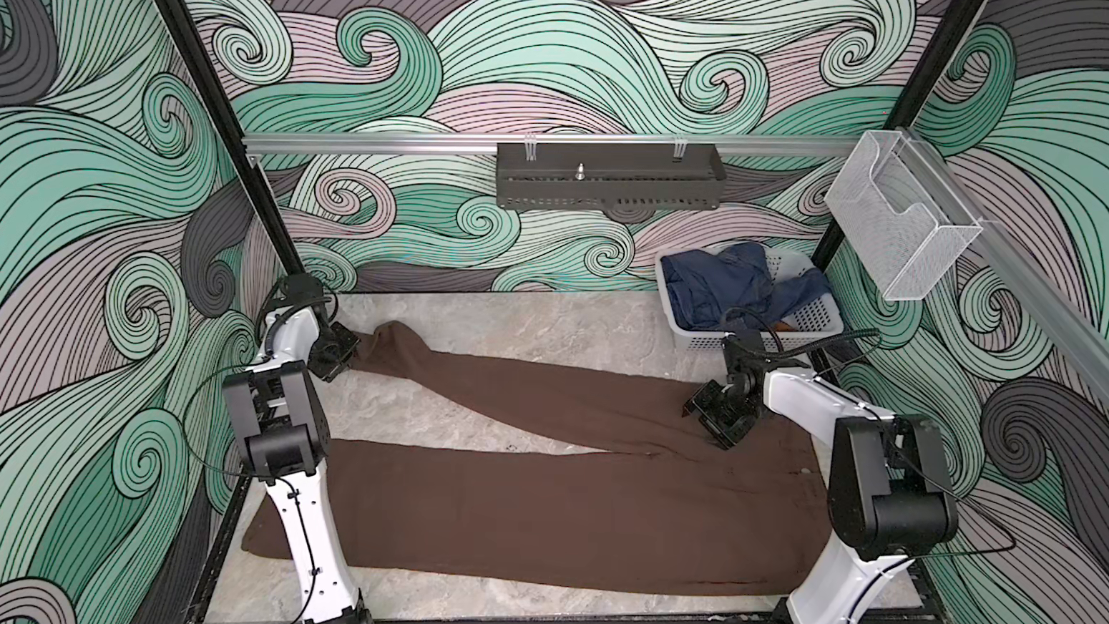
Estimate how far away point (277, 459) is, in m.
0.616
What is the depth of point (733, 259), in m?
1.183
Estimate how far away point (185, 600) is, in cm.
84.3
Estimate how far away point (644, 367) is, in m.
1.119
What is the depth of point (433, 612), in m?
0.798
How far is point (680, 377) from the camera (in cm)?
109.9
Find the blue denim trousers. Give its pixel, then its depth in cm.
(730, 287), 114.8 cm
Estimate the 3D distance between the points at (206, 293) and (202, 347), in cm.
9.4
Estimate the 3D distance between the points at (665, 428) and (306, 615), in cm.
66.6
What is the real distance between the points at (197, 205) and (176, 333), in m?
0.225
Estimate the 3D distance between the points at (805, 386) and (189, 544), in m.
0.964
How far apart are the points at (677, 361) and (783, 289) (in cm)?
30.3
